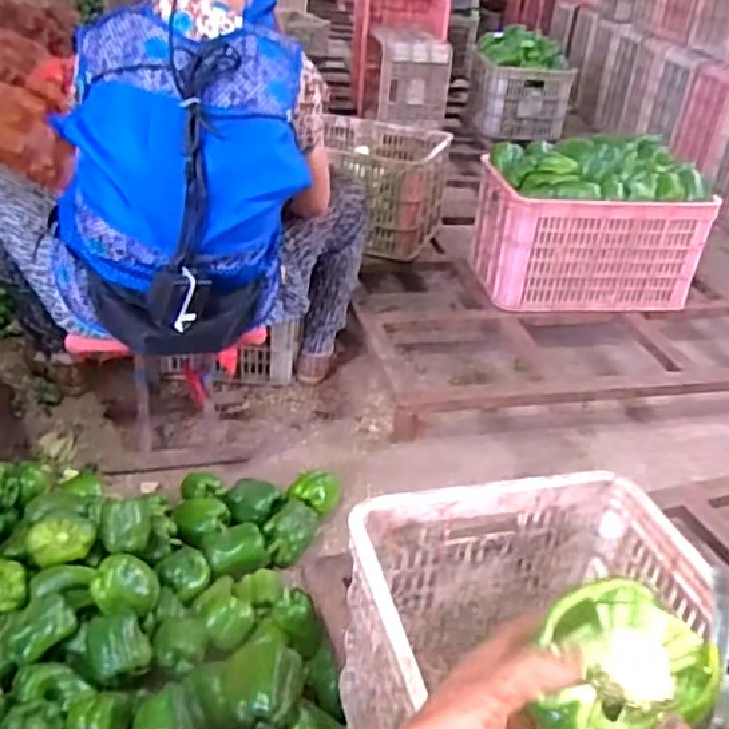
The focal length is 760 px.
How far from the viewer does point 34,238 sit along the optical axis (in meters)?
1.418

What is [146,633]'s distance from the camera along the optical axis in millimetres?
1030

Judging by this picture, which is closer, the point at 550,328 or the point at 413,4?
the point at 550,328

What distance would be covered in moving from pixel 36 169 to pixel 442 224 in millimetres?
1155

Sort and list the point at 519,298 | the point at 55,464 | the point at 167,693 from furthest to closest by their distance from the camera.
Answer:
the point at 519,298 → the point at 55,464 → the point at 167,693

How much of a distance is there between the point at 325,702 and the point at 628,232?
121.6cm

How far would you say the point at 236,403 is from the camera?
5.600 ft

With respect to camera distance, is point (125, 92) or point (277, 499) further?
point (277, 499)

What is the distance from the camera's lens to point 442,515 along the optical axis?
853 millimetres

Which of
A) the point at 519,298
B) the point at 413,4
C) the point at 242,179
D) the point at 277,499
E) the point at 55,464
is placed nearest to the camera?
the point at 242,179

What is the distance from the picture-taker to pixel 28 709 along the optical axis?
892mm

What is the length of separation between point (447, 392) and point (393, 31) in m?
1.122

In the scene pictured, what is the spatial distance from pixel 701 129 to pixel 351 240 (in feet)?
5.147

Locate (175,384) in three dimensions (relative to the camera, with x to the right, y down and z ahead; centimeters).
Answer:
(-43.4, 4.7, 175.0)

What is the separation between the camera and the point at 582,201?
1.709 meters

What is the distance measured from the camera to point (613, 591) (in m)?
0.416

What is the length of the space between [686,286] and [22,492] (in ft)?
4.855

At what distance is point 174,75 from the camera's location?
1.080 m

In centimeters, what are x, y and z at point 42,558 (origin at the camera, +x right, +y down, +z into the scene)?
(-48.6, 29.3, 112.9)

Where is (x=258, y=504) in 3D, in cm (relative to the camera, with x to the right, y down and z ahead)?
(-18.5, 24.7, 132.6)

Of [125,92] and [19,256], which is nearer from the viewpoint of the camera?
[125,92]

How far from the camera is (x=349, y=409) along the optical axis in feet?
5.496

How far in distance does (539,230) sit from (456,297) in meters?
0.491
